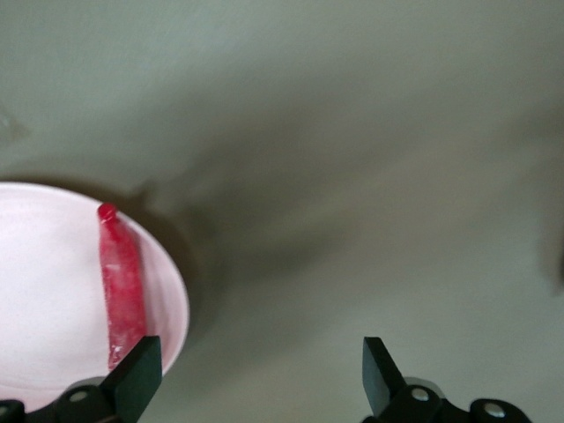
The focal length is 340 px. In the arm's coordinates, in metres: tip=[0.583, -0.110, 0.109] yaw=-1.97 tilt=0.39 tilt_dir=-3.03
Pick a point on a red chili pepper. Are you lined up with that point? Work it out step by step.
Red chili pepper: at (120, 262)
Going straight down, the gripper lands at: (241, 233)
Error right in the image ≈ -0.085 m
Error up in the image ≈ 0.002 m
Image right, in the arm's axes = (cos(yaw), sin(yaw)) = (cos(-1.97), sin(-1.97)) = (-0.389, -0.921)
Image up, in the arm's axes = (-sin(yaw), cos(yaw)) = (0.921, -0.389)
Move = error right × image right + error up × image up = -0.085 × (-0.389, -0.921) + 0.002 × (0.921, -0.389) = (0.035, 0.078) m
New position = tip + move = (0.583, -0.110) + (0.035, 0.078) = (0.618, -0.032) m
Distance to move = √(0.035² + 0.078²) = 0.085 m
Lined up (within 0.02 m)? 0.085 ≥ 0.02, so no
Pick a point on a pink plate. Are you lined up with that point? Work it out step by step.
Pink plate: at (54, 323)
Going straight down, the gripper lands at: (241, 233)
Error right in the image ≈ -0.146 m
Error up in the image ≈ -0.052 m
Image right, in the arm's axes = (cos(yaw), sin(yaw)) = (cos(-1.97), sin(-1.97)) = (-0.389, -0.921)
Image up, in the arm's axes = (-sin(yaw), cos(yaw)) = (0.921, -0.389)
Move = error right × image right + error up × image up = -0.146 × (-0.389, -0.921) + (-0.052) × (0.921, -0.389) = (0.009, 0.155) m
New position = tip + move = (0.583, -0.110) + (0.009, 0.155) = (0.592, 0.045) m
Distance to move = √(0.009² + 0.155²) = 0.155 m
Lined up (within 0.02 m)? 0.155 ≥ 0.02, so no
